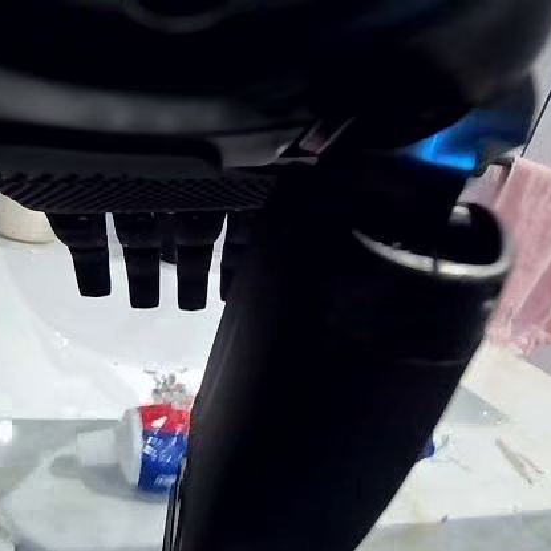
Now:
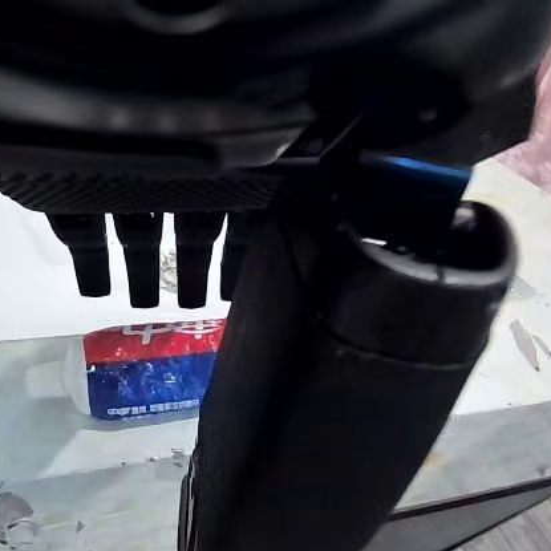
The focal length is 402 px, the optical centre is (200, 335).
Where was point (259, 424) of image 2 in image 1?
on the gripper
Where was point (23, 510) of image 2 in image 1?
out of view
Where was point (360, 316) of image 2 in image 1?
on the gripper
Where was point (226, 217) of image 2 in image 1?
on the gripper
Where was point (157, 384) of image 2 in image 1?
hidden
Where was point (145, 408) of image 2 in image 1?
hidden
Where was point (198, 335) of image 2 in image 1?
hidden
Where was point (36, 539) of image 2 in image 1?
out of view
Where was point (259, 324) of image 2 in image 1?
on the gripper
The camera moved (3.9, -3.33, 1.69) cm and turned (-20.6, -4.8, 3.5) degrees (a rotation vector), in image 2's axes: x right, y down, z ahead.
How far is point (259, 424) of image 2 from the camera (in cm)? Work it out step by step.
In image 1: it moves with the camera, so can't triangulate
Estimated depth ≈ 4.9 cm
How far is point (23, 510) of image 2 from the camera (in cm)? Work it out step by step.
In image 1: out of view, so can't triangulate
Estimated depth ≈ 18.0 cm
